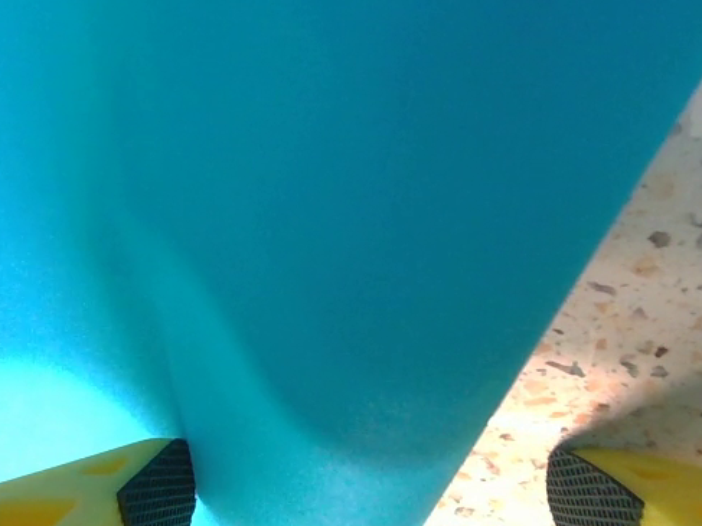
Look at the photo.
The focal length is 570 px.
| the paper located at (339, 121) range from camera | 63 mm. |
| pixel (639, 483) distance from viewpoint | 70 mm. |
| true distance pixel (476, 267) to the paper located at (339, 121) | 24 mm. |
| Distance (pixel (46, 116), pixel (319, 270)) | 40 mm. |
